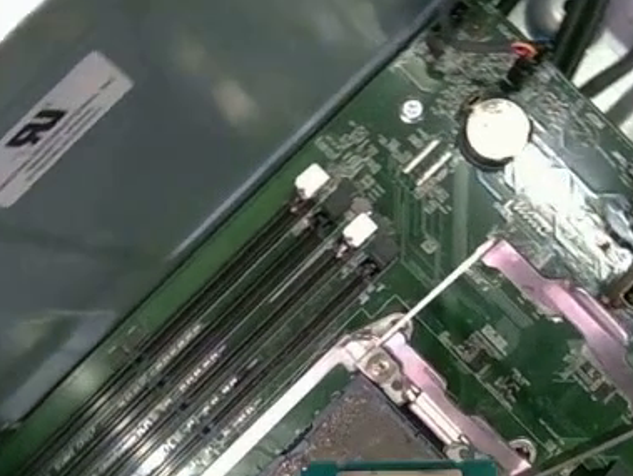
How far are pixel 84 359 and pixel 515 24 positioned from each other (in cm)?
18.6

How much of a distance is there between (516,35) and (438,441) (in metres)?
0.13

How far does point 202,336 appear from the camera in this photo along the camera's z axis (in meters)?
0.21

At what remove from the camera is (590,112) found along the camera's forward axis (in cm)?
21.2

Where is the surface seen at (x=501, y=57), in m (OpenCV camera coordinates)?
(0.060, -0.059, 0.216)

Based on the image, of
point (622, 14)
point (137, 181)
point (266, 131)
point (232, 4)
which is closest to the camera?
point (232, 4)

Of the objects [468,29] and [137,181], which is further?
[468,29]

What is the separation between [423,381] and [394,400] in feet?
0.04

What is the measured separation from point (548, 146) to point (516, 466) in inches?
3.99

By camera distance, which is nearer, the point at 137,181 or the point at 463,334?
the point at 137,181

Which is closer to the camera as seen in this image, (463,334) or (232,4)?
(232,4)

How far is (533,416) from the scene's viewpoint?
0.665ft

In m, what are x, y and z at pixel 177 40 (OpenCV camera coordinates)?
(-0.023, -0.033, 0.116)

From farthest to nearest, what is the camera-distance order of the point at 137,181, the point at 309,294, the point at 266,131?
the point at 309,294 → the point at 266,131 → the point at 137,181

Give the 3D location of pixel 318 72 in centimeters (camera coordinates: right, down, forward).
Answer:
(0.1, -4.5, 18.4)

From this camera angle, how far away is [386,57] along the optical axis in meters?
0.22

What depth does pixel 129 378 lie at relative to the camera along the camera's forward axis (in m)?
0.21

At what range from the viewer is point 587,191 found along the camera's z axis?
0.687ft

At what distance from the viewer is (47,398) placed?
0.705 ft

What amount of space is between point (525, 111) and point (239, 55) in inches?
4.39

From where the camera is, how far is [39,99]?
0.10 m

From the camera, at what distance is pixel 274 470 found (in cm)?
20.4

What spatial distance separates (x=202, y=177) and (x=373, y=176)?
0.200ft
